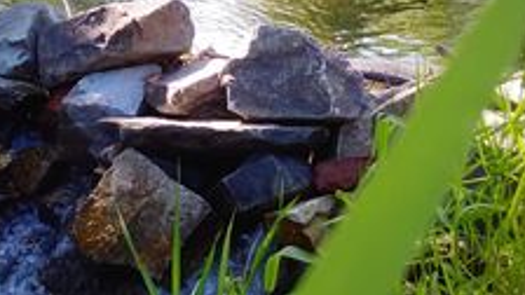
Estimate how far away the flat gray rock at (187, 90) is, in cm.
302.0
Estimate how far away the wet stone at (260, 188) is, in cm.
272.5
